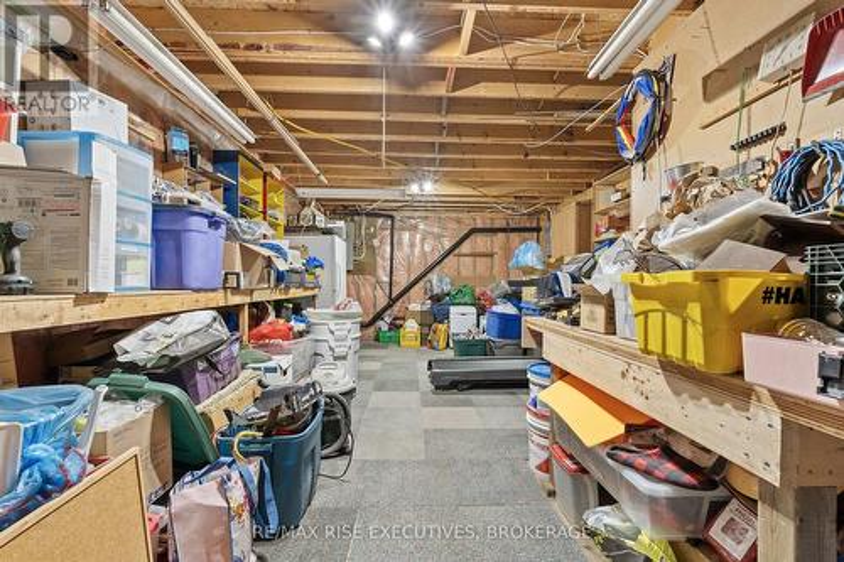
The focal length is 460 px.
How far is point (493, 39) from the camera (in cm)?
264.0
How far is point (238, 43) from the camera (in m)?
2.557
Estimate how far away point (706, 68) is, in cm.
188.3
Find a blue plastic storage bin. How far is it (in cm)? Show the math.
Location: (286, 468)
Endpoints: (277, 437), (301, 520)
Size in the image = sqrt((301 - 277)**2 + (520 - 437)**2) = 86 px
Actual size ~ 37.0 cm
Distance = focal length * actual size / size in the image = 460 * 37.0 / 86 = 197.9 cm
